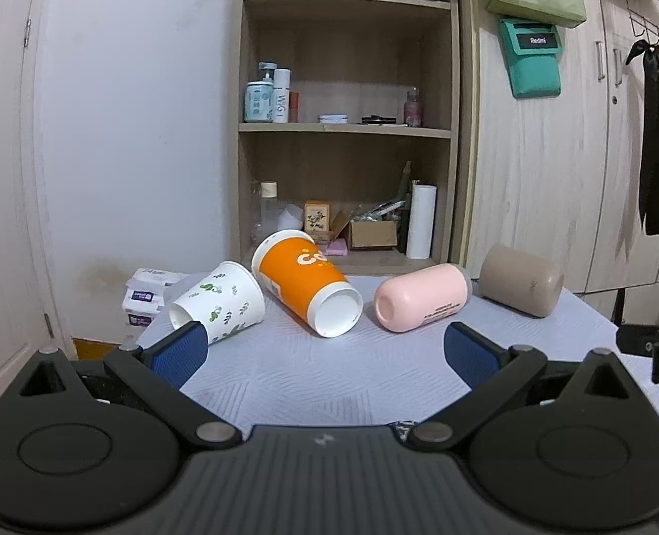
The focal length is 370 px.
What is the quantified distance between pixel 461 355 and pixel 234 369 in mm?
240

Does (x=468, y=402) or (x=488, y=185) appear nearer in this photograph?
(x=468, y=402)

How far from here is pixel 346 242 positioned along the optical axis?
957mm

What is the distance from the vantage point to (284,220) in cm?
97.8

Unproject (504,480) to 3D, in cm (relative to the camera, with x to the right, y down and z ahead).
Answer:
(2.7, 3.4, 4.6)

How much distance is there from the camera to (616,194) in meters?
0.724

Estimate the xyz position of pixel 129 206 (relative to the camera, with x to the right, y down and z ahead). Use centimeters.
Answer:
(-67.5, -19.7, 110.2)

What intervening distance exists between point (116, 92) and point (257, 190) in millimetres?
637

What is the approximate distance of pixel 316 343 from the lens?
0.374 meters

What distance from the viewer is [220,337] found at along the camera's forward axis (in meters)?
0.349

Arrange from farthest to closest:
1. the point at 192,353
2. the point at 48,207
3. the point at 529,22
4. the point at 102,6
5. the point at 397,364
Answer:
the point at 48,207 > the point at 102,6 > the point at 529,22 > the point at 397,364 > the point at 192,353

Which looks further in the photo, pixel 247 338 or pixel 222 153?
pixel 222 153

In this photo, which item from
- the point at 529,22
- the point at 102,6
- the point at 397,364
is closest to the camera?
the point at 397,364

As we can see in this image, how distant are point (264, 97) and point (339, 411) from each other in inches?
26.23

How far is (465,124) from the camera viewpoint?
0.709 m

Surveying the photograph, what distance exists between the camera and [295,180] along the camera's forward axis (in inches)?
40.31

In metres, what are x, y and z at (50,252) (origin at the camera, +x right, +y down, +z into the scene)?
(-1.070, -0.034, 1.124)

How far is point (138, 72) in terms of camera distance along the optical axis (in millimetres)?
952

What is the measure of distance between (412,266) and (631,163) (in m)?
0.670

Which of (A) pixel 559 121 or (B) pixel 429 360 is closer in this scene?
(B) pixel 429 360

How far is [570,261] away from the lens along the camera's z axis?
78.2 centimetres

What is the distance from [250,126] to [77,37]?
0.877 metres

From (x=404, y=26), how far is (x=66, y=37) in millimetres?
1151
